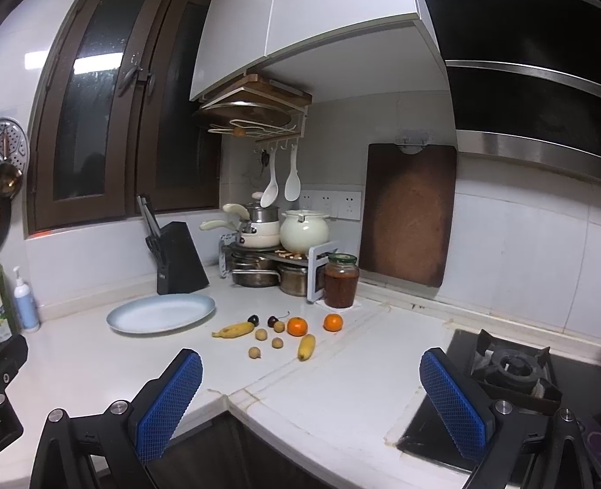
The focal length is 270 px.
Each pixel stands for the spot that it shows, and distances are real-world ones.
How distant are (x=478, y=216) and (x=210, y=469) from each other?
0.882 meters

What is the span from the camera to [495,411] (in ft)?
0.180

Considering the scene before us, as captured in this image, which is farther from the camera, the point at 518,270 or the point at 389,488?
the point at 518,270

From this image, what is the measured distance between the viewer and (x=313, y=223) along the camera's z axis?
0.805 m

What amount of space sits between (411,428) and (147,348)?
0.533m

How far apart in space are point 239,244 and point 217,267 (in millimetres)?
179

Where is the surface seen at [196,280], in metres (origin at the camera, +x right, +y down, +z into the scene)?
(-0.350, 0.116, 0.836)

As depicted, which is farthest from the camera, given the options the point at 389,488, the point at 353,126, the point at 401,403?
the point at 353,126

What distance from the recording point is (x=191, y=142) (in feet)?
3.000

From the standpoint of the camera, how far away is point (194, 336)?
21.76 inches

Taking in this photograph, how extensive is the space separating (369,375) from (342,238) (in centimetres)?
51.8

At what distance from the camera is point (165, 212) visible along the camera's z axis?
0.881m

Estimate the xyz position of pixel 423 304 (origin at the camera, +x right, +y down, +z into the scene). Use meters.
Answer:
(0.362, 0.172, 0.706)

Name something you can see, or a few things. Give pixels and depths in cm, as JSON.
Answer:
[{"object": "gas hob", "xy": [513, 372], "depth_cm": 32.9}, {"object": "sauce jar", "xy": [341, 280], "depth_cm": 72.1}, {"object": "pale blue oval plate", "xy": [161, 313], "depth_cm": 64.9}, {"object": "cutting board", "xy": [408, 218], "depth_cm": 70.1}]

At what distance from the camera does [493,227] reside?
562mm

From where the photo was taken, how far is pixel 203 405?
343 millimetres

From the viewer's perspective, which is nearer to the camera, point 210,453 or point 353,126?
point 210,453

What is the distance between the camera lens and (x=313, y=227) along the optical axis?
0.803m
